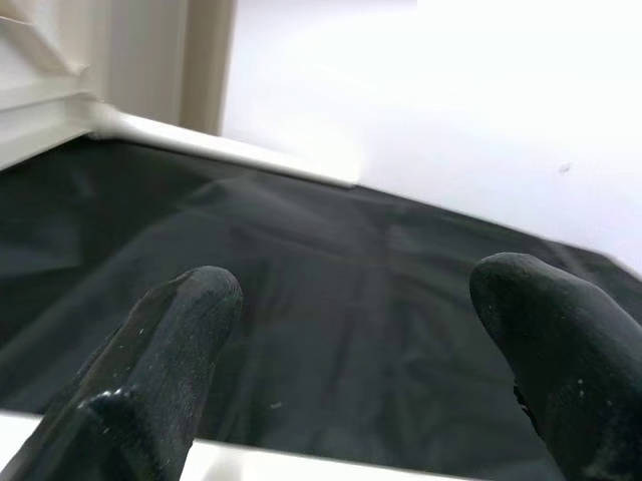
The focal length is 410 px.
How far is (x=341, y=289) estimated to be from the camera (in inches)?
14.10

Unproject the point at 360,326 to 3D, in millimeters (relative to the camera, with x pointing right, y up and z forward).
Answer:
(31, -71, 317)

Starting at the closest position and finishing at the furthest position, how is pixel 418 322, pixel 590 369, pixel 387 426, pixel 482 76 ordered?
1. pixel 590 369
2. pixel 387 426
3. pixel 418 322
4. pixel 482 76

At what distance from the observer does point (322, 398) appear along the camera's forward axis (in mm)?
244

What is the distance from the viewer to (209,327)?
82 mm

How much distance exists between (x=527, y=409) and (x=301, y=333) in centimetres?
21.3

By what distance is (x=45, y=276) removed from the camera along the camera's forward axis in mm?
275

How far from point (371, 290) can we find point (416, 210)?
0.266 meters

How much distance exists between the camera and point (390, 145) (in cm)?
61.3

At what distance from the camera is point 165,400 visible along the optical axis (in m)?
0.065

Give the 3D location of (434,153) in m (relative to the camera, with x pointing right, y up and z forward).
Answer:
(0.170, 0.122, 0.606)

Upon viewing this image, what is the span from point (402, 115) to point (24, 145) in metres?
0.460

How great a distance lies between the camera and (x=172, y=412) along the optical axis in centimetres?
6.7

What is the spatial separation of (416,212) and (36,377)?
49.1 cm

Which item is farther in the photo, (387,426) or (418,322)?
(418,322)

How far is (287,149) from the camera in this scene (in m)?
0.649

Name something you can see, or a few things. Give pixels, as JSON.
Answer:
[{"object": "leg", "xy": [250, 465]}]

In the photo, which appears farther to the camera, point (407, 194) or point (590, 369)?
point (407, 194)
